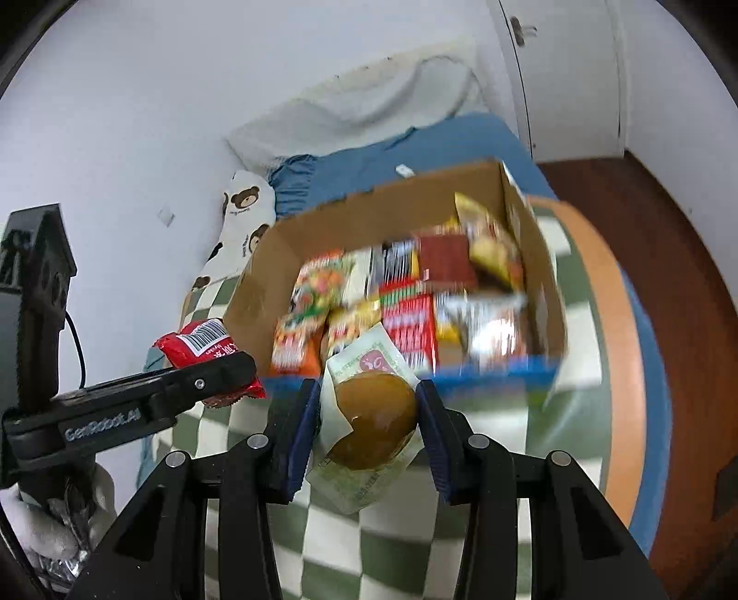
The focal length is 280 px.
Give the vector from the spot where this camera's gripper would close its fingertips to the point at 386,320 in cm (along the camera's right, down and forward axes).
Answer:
(1.9, -2.9, 16.4)

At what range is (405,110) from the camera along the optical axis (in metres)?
1.209

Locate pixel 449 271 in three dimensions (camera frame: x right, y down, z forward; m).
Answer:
(0.080, -0.040, 0.267)

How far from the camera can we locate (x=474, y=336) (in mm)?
233

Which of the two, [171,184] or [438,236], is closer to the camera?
[438,236]

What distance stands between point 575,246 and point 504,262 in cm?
10.2

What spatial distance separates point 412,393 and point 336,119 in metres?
1.599

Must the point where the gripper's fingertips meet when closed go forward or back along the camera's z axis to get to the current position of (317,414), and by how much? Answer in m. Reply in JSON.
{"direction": "back", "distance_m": 0.023}

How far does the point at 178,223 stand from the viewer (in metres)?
1.086

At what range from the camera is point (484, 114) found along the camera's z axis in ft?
3.703

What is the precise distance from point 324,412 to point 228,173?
68.92 inches

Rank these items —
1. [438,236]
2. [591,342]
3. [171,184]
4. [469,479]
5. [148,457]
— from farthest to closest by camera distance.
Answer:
[171,184], [148,457], [438,236], [591,342], [469,479]

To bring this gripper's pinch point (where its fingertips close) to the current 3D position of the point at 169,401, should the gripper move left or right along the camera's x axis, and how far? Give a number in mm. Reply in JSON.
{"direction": "left", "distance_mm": 74}

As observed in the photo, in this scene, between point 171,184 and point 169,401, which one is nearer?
point 169,401

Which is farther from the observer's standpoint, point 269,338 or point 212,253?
point 212,253

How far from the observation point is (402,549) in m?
0.205

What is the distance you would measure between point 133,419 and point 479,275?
0.286 metres

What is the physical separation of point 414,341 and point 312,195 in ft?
4.003

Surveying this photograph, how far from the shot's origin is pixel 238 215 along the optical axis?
1251 mm

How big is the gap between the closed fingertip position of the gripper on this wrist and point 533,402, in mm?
153

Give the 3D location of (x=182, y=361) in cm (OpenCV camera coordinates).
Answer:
(-10.1, 2.7, 13.2)

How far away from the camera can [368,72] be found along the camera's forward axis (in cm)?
106.0

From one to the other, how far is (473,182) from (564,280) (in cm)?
15.3

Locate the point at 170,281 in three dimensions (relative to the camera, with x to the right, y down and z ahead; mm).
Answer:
(-859, -135, 1029)

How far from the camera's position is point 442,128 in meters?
1.178

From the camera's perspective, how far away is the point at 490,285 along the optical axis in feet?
0.932

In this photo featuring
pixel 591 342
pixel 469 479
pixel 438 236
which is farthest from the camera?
pixel 438 236
